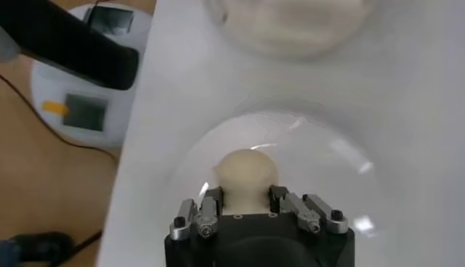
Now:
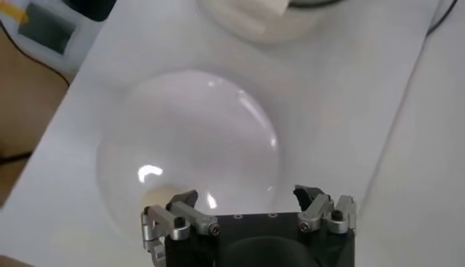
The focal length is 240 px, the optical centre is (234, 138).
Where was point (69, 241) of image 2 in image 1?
out of view
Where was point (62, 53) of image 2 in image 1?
[101, 129]
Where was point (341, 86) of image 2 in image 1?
[421, 70]
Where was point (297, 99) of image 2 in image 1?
[371, 103]
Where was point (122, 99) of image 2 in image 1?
[174, 169]
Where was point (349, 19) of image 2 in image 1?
out of view
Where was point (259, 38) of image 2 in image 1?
[303, 50]
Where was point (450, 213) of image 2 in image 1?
out of view
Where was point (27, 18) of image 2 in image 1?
[67, 109]
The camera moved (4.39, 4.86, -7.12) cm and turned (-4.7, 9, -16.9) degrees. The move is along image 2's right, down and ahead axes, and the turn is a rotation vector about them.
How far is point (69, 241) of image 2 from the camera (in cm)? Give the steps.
Match in image 1: out of view, so can't triangulate
Depth by eye ~ 38.8 cm
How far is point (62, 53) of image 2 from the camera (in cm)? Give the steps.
Match in image 1: (101, 129)
Lens distortion: small
Without the rotation = (101, 129) rotated by (4.7, -9, 16.9) degrees = (58, 58)
Parallax in y = 58 - 53 = 5 px, too small to triangulate
Depth by eye ~ 84.4 cm
